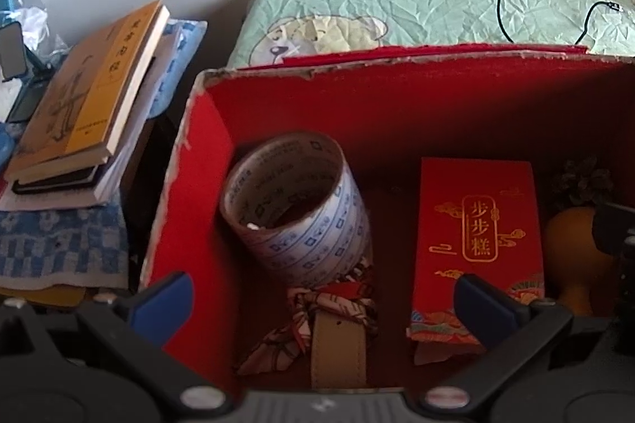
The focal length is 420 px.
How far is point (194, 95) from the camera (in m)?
0.22
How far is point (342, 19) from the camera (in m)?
0.48
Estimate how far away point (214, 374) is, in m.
0.22
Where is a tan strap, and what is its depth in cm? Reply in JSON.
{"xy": [335, 331], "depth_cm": 23.4}
